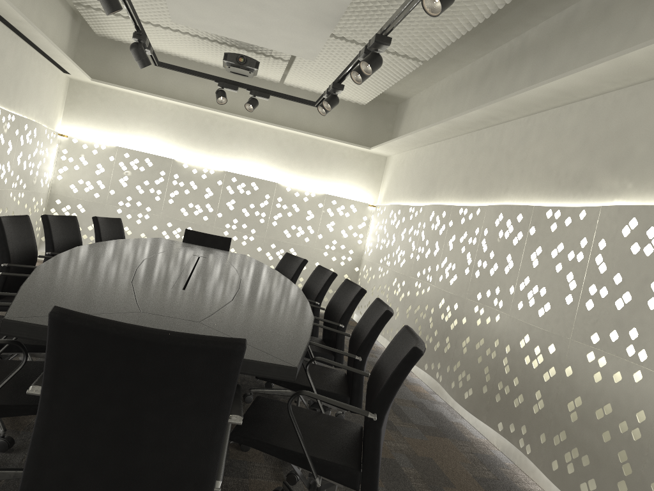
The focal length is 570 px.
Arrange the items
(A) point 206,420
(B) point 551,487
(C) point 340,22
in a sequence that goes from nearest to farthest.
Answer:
(A) point 206,420, (B) point 551,487, (C) point 340,22

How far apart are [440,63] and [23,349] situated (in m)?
4.42

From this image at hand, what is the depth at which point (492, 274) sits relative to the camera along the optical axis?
374 centimetres

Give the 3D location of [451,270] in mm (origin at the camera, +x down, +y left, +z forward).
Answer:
(182, -920, 4193)

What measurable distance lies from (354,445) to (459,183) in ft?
10.4

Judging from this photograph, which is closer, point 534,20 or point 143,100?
point 534,20

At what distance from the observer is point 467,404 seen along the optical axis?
3.52 metres

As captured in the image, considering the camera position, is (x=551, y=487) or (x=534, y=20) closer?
(x=551, y=487)

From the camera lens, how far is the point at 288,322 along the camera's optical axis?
6.94 ft

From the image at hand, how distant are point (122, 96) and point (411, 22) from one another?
12.5ft

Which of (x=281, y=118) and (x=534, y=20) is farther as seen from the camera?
(x=281, y=118)

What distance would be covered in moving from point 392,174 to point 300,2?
12.2ft

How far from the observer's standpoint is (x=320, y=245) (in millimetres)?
6707

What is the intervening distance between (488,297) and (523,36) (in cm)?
189

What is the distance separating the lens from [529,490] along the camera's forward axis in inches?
108

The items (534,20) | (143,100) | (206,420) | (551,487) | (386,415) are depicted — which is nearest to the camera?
(206,420)

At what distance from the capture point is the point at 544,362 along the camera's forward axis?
286 centimetres

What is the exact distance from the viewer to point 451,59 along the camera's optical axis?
16.0 feet

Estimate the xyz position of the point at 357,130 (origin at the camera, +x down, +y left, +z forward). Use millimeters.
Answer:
(-1382, -373, 6829)

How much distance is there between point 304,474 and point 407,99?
5057 mm

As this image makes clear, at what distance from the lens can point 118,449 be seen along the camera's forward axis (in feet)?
4.07

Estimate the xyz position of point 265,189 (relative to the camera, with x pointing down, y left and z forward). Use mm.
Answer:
(-644, 711, 6532)

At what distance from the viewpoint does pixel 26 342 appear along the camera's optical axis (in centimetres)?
210
